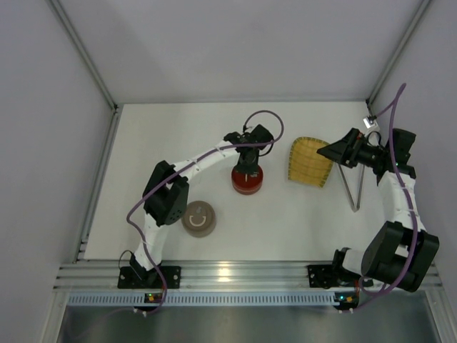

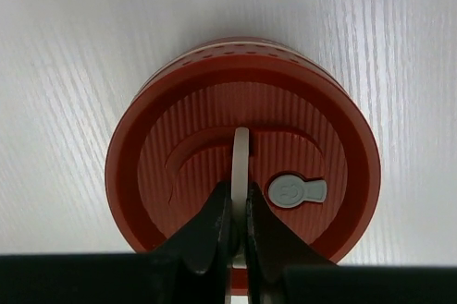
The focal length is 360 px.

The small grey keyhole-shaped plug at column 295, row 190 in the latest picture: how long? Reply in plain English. I'd put the small grey keyhole-shaped plug at column 295, row 190 in the latest picture at 24 mm.
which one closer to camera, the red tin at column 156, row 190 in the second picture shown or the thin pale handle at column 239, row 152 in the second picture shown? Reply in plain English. It looks like the thin pale handle is nearer.
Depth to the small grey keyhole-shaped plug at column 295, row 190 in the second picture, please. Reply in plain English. Somewhere near 148 mm.
